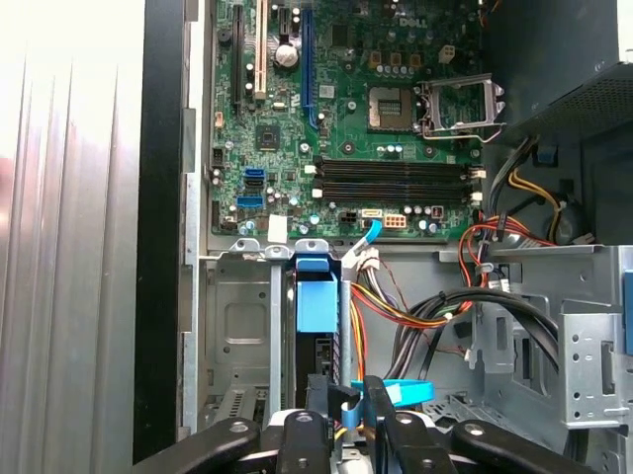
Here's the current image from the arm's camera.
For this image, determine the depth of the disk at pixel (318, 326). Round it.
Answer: 20 cm
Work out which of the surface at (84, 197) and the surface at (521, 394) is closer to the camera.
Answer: the surface at (521, 394)
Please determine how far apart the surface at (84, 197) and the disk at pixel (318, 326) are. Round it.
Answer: 27 cm
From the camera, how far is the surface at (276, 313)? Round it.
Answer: 21 cm
